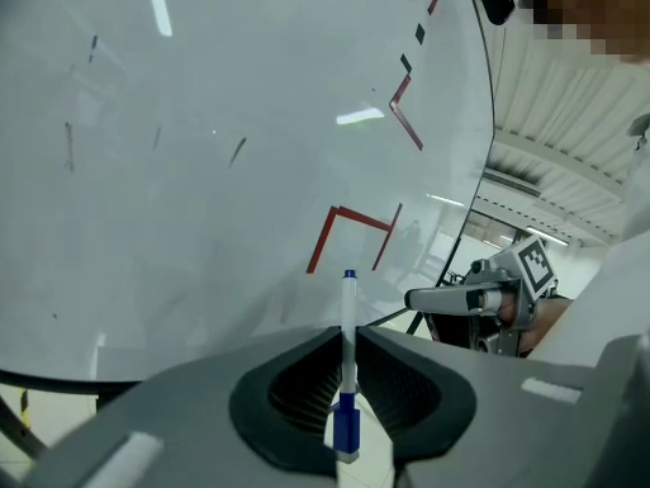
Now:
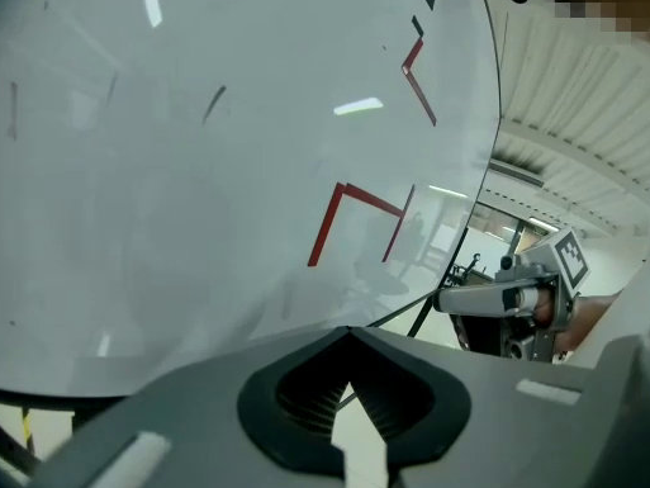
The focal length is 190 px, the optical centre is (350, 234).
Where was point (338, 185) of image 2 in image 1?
[332, 208]
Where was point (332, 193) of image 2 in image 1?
[327, 214]
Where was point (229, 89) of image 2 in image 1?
[249, 139]
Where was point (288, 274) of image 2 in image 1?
[287, 280]
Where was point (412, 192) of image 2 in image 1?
[399, 209]
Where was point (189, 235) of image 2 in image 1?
[217, 248]
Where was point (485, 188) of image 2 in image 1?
[483, 198]
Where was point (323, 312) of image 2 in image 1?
[320, 315]
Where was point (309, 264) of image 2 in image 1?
[308, 271]
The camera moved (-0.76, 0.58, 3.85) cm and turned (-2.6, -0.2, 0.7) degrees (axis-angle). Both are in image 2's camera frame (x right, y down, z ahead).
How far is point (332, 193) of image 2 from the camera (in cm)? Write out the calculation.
Match in image 1: (327, 214)
Lens distortion: small
Without the rotation = (327, 214) rotated by (2.6, 0.2, -0.7) degrees = (327, 206)
Disparity in y = 206 − 193 = 13 px
Pixels from centre = 206 − 234 = -28 px
Depth = (focal length × move down − pixels from centre × move ahead) / disparity = (190 × 0.58 − (-28) × 3.85) / 13 = (110.2 − (-107.8)) / 13 = 218 / 13 = 16.8 cm
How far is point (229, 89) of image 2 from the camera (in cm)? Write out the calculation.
Match in image 1: (249, 139)
Lens distortion: too large to triangulate
Depth by eye ≈ 7.8 cm
